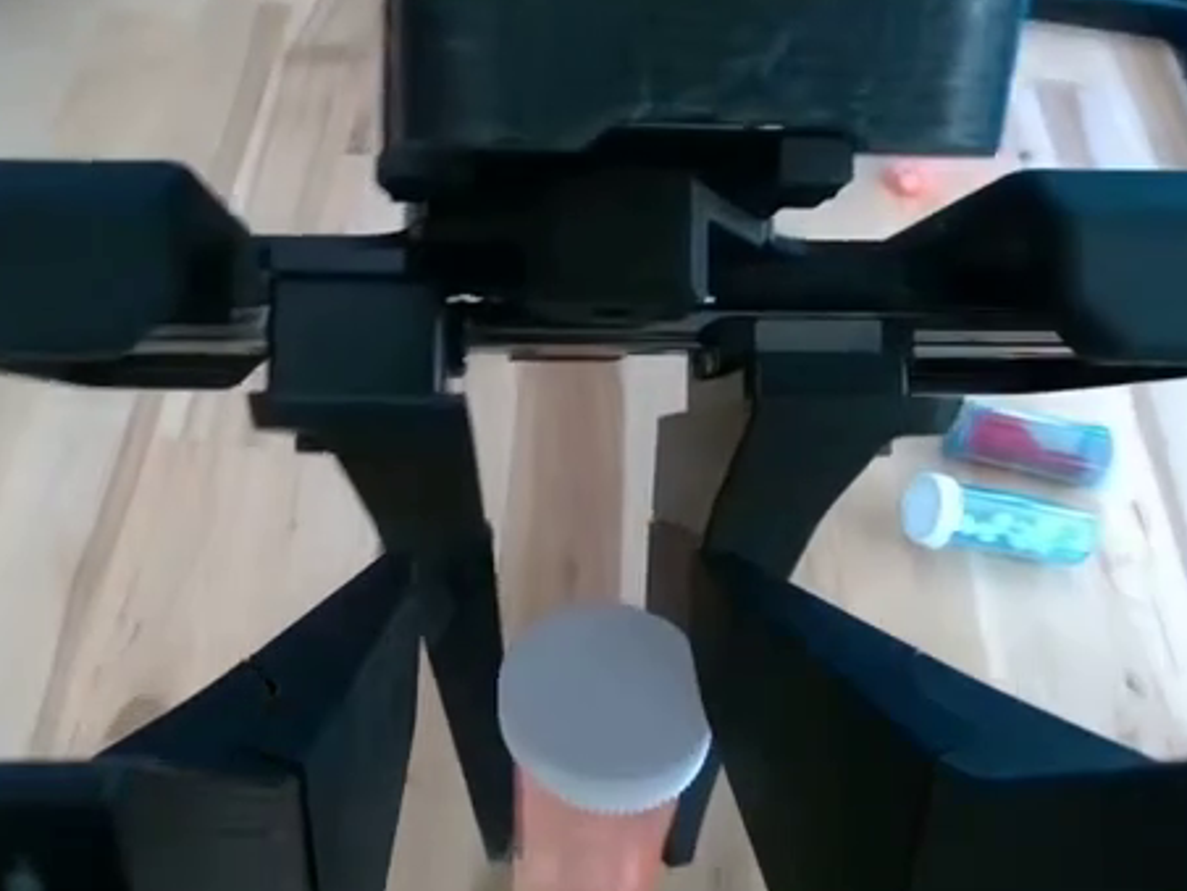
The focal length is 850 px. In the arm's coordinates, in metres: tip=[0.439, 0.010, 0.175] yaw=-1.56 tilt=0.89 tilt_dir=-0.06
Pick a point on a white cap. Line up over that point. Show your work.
White cap: at (602, 703)
Going straight down, the gripper lands at: (564, 596)
Error right in the image: about 0.004 m
Error up in the image: about -0.014 m
Image right, in the arm's axes = (cos(yaw), sin(yaw)) = (cos(-1.56), sin(-1.56)) = (0.011, -1.000)
Image up, in the arm's axes = (-sin(yaw), cos(yaw)) = (1.000, 0.011)
Move = error right * image right + error up * image up = 0.004 * (0.011, -1.000) + (-0.014) * (1.000, 0.011) = (-0.014, -0.004) m
New position = tip + move = (0.439, 0.010) + (-0.014, -0.004) = (0.425, 0.006) m
Distance to move = sqrt((-0.014)^2 + (-0.004)^2) = 0.015 m
Lined up before moving (within 0.02 m)? 0.015 < 0.02, so yes
